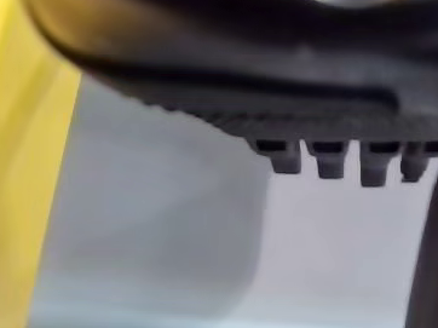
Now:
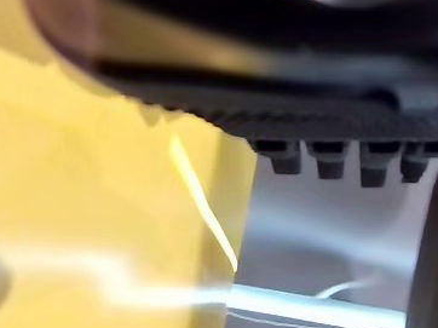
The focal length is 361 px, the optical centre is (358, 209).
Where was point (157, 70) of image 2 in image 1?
on the gripper
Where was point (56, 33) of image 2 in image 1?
on the gripper
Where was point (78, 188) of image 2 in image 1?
out of view
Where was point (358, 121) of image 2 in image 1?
on the gripper
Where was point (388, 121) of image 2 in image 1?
on the gripper
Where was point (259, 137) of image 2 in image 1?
on the gripper
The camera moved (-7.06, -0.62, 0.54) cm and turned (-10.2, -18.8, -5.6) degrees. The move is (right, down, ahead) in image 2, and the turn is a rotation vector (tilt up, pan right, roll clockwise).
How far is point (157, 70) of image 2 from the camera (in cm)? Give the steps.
Same point in image 1: it moves with the camera, so can't triangulate
Depth by eye ≈ 4.9 cm
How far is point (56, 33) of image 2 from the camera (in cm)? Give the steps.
Same point in image 1: it moves with the camera, so can't triangulate
Depth by eye ≈ 4.7 cm
